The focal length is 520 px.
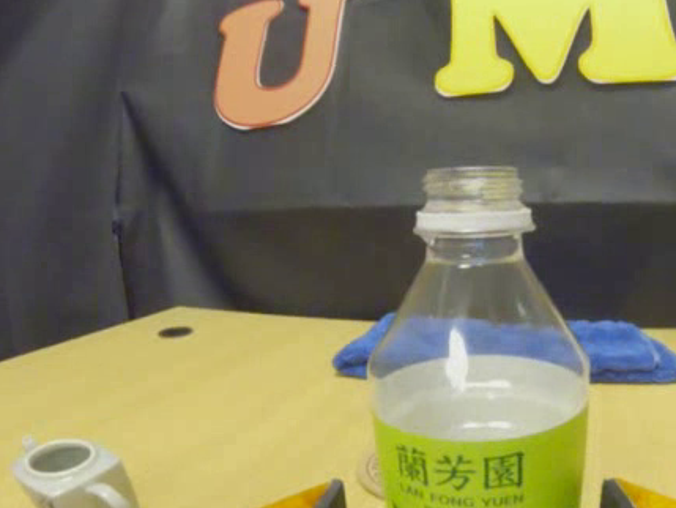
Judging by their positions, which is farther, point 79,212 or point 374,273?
point 79,212

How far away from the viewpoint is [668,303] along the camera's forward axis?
1.711 feet

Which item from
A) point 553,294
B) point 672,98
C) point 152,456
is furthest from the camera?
point 553,294

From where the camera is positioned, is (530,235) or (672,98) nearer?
(672,98)

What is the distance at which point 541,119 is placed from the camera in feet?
1.93

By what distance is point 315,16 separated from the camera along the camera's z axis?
822mm

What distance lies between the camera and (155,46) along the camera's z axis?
113.2 cm

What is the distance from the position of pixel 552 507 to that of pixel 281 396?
38.7 cm

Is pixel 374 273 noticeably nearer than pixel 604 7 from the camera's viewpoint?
No

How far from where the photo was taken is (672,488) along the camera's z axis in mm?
222

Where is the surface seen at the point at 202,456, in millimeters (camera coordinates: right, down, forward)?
(-115, 172, 356)

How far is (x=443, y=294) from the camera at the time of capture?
0.407 feet

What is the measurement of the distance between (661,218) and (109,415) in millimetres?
656

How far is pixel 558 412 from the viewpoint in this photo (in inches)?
4.30

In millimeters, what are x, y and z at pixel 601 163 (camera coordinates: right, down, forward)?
(313, -130, 543)

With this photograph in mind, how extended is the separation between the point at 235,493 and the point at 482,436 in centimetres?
25.4

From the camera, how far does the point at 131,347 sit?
698 millimetres

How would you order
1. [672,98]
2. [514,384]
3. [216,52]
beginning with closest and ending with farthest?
[514,384] → [672,98] → [216,52]

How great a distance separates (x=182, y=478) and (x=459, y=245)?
0.31 metres

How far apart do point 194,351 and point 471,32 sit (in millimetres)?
628

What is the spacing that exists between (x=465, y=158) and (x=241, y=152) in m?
0.45

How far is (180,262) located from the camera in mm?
1044

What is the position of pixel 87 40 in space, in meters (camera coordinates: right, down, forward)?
(-0.684, -0.593, 1.061)
